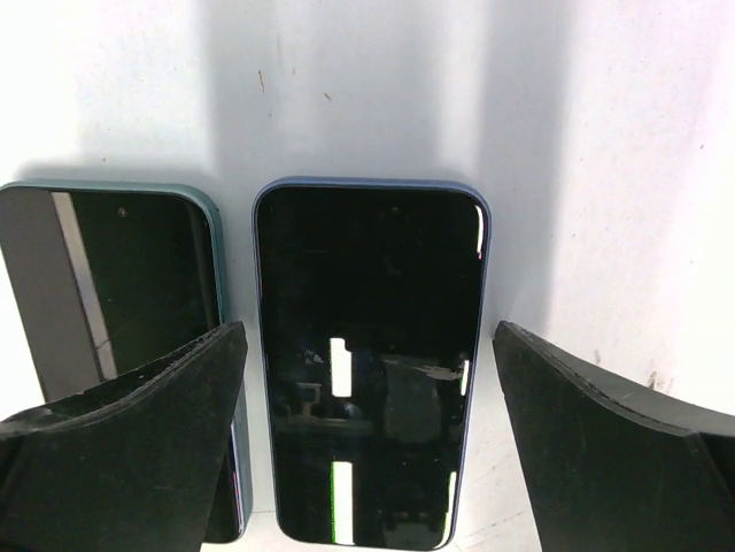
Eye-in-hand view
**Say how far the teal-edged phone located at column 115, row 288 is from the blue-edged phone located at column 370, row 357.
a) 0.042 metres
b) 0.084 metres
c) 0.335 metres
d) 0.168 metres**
b

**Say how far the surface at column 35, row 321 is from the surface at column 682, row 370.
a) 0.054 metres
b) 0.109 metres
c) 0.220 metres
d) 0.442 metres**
c

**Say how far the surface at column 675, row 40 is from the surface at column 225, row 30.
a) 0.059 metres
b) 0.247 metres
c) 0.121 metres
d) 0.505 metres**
c

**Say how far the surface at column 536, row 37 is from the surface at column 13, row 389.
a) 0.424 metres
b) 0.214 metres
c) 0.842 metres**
b

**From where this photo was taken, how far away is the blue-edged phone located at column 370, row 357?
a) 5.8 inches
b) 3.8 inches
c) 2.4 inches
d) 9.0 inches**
a

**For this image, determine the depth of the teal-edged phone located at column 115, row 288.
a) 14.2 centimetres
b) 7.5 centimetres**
a

